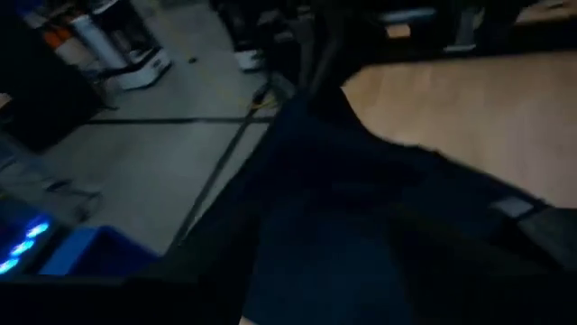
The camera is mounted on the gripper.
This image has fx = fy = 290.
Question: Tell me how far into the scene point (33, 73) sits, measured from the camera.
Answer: The camera is 260 centimetres from point (33, 73).

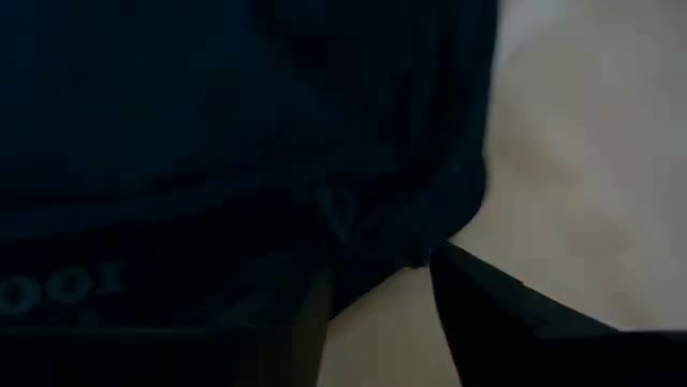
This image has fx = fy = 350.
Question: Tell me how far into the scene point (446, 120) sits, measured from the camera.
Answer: The camera is 15 centimetres from point (446, 120).

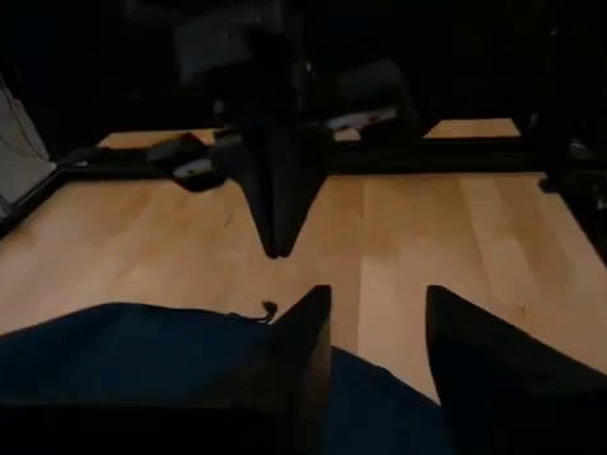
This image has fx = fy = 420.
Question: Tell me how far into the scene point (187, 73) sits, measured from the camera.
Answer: The camera is 24 centimetres from point (187, 73).

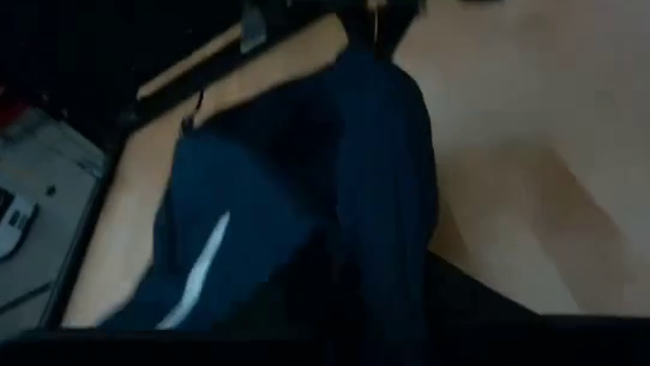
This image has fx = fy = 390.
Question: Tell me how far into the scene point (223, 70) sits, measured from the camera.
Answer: The camera is 68 centimetres from point (223, 70).

